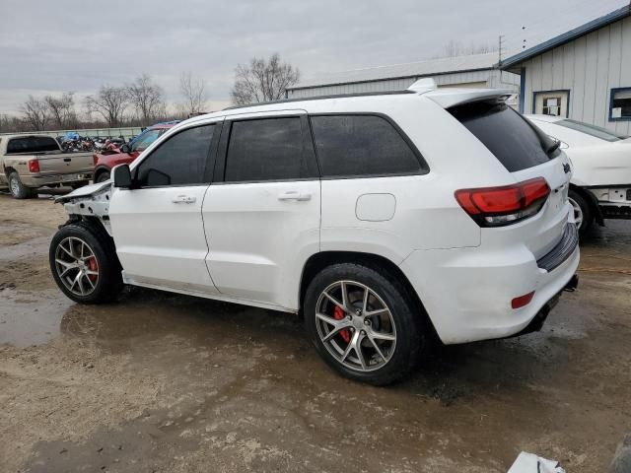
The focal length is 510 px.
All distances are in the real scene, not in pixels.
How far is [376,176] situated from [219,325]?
2214 mm

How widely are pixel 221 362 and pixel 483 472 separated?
6.66 ft

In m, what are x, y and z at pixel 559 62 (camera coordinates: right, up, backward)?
(5.81, 4.15, -12.11)

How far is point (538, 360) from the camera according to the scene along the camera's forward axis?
360cm

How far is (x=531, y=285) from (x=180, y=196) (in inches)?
102

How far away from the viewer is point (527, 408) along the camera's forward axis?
9.95 ft

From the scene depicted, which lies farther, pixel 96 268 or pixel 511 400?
pixel 96 268

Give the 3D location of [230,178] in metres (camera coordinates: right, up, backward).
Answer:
(-0.63, 0.43, -3.78)

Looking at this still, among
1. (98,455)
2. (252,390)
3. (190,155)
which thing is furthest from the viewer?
(190,155)

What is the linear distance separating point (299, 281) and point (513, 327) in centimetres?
138

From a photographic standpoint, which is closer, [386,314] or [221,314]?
[386,314]

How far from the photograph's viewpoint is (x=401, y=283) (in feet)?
10.2

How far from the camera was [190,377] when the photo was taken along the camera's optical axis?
141 inches

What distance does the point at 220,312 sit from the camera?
4.81 meters

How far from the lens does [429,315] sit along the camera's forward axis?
117 inches

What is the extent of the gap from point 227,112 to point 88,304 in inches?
102

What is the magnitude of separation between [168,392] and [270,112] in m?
2.07

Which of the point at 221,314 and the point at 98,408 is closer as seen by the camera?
the point at 98,408

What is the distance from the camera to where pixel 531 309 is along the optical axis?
2.85 metres

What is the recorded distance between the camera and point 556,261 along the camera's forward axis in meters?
3.10

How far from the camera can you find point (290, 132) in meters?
3.54

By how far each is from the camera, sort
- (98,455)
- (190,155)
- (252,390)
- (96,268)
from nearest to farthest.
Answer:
1. (98,455)
2. (252,390)
3. (190,155)
4. (96,268)

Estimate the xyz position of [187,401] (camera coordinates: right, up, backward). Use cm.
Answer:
(-83, -107, -329)
